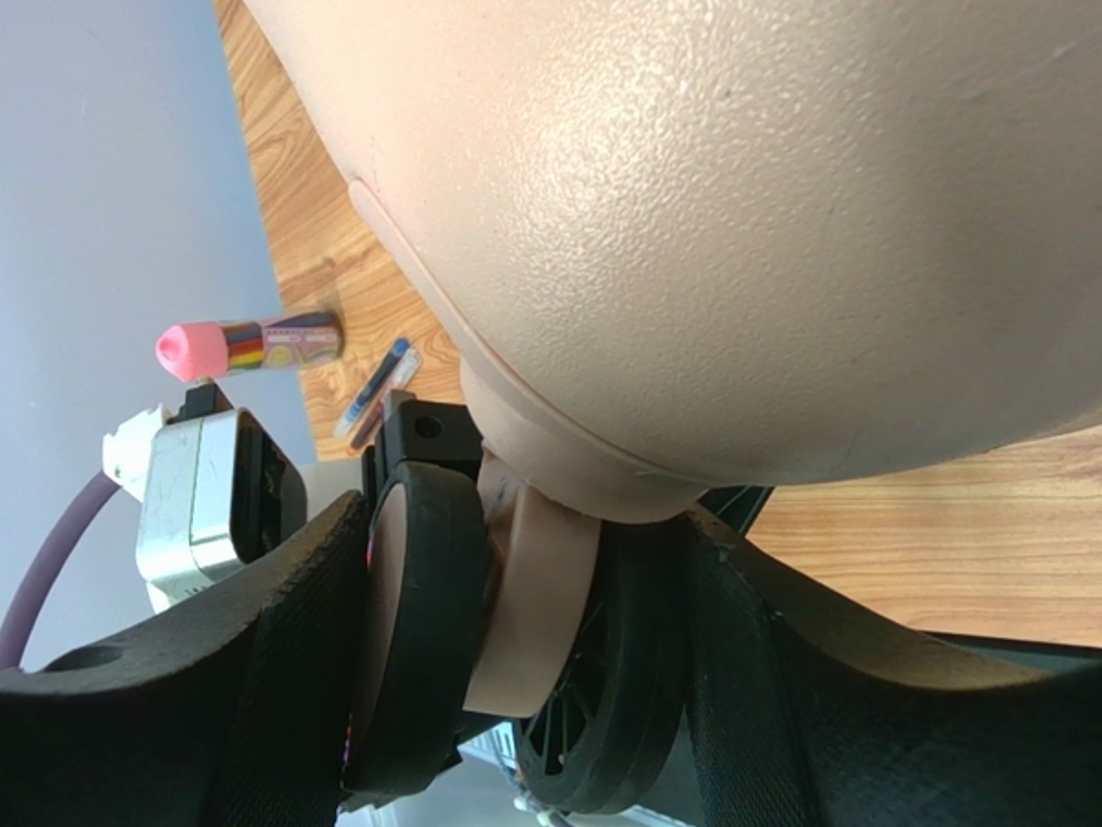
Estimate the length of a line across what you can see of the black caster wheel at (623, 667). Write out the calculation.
Physical size ≈ 4.2 cm
Edges: (559, 807), (666, 576)
Apparent size = √((666 − 559)² + (807 − 576)²) = 255 px
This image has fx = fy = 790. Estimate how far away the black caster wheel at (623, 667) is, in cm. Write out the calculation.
Depth = focal length × physical size / apparent size = 790 × 4.2 / 255 = 13.0 cm
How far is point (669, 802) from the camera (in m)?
0.42
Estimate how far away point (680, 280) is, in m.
0.07
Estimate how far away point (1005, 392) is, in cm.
6.9
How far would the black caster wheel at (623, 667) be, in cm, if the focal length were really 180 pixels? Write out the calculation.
Depth = focal length × physical size / apparent size = 180 × 4.2 / 255 = 3.0 cm
